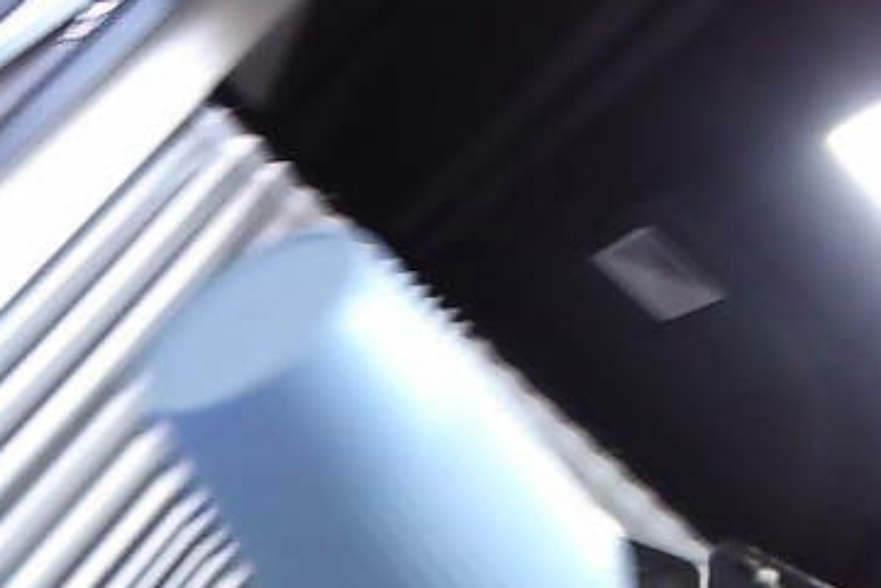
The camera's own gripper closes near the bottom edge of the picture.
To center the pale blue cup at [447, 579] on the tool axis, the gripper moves 2.3 cm right and 5.2 cm down.
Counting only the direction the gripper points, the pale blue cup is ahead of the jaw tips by 8.5 cm.
